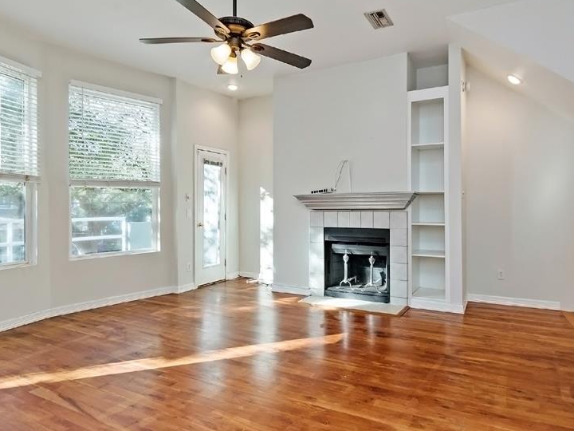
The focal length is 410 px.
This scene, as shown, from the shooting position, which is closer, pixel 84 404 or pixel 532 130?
pixel 84 404

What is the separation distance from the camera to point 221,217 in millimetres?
6741

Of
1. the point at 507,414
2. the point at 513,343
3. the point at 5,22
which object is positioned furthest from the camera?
the point at 5,22

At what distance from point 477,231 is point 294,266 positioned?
2477mm

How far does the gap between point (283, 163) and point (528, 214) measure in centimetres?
323

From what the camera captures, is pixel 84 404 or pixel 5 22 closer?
pixel 84 404

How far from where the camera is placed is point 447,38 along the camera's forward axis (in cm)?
434

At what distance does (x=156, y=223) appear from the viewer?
5.80 meters

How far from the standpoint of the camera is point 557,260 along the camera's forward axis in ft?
15.1

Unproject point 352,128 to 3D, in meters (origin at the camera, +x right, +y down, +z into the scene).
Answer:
(0.86, -1.13, 5.20)

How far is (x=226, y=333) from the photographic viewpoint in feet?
13.1

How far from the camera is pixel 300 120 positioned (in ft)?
18.5

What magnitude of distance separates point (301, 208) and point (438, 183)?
1.86 m

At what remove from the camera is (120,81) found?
5.39 metres

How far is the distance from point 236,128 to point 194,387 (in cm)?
493

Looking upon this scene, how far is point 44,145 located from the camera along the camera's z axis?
467 cm

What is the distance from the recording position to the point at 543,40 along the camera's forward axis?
3.47 meters

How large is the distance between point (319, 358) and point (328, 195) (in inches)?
93.3

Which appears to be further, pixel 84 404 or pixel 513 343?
pixel 513 343

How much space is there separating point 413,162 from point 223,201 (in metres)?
3.20

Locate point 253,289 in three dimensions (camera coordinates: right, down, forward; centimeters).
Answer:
(-48, 108, 606)

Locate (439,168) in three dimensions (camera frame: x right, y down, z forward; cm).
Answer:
(198, -61, 511)

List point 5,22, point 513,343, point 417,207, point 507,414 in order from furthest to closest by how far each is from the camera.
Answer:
point 417,207 > point 5,22 > point 513,343 > point 507,414
